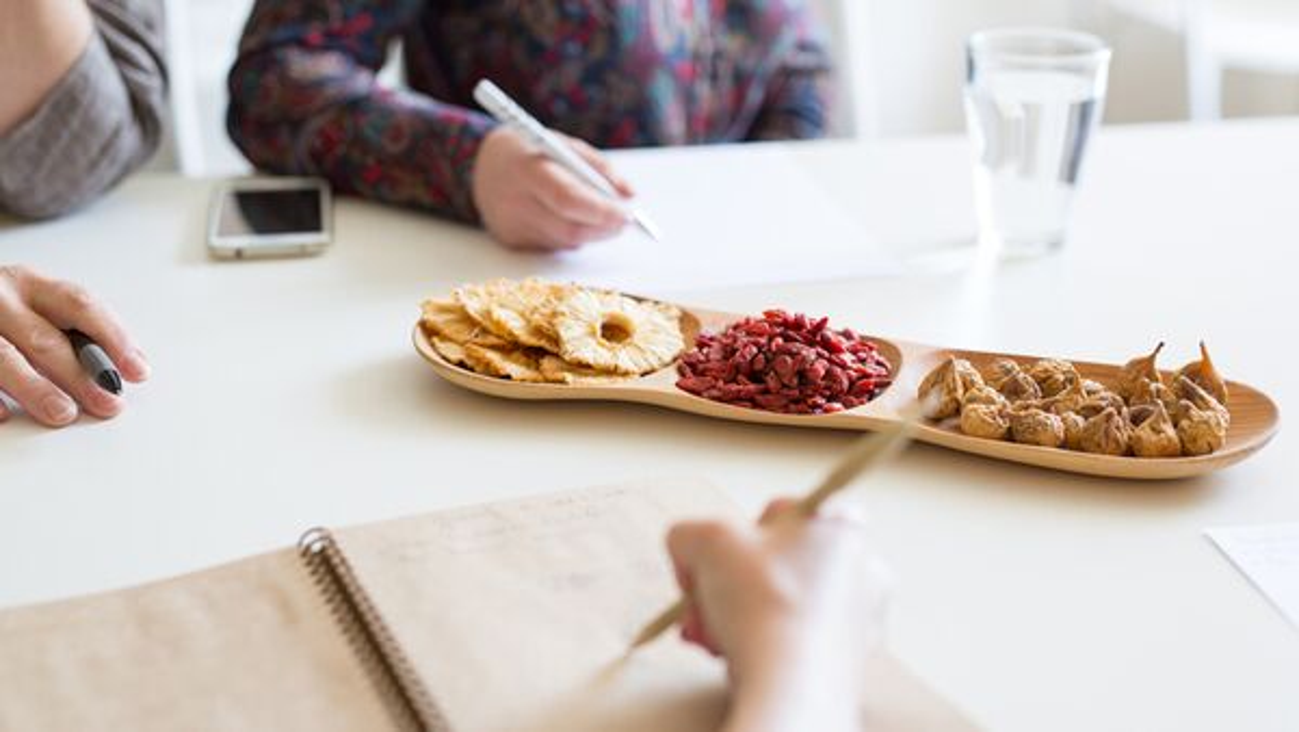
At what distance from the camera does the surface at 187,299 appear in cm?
128 centimeters from the camera.
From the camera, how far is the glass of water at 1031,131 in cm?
I'd estimate 133 centimeters.
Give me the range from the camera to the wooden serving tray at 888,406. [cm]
The depth is 112 centimeters.
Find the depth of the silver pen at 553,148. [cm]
136 centimeters from the camera.
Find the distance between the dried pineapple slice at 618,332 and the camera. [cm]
The camera is 119 centimeters from the dried pineapple slice at 618,332.
